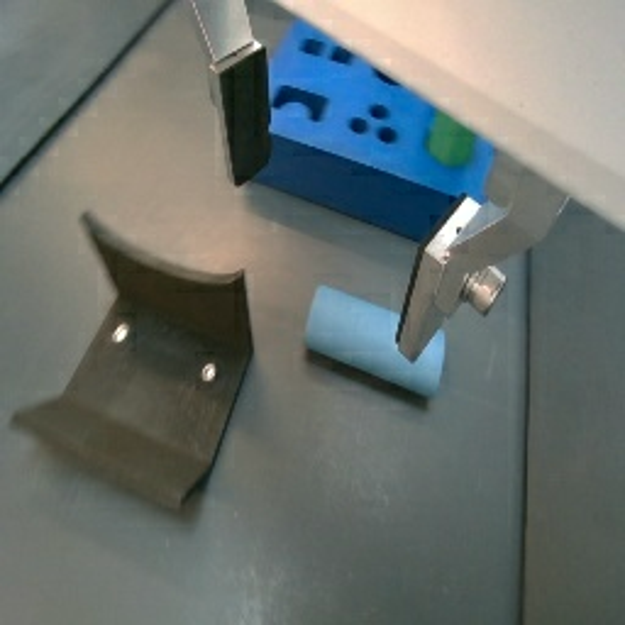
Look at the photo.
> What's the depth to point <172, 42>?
Somewhere near 0.491 m.
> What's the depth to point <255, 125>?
Somewhere near 0.149 m.
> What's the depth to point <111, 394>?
Somewhere near 0.276 m.
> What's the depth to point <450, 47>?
Somewhere near 0.068 m.
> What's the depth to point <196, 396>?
Somewhere near 0.277 m.
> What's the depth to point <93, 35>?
Somewhere near 0.451 m.
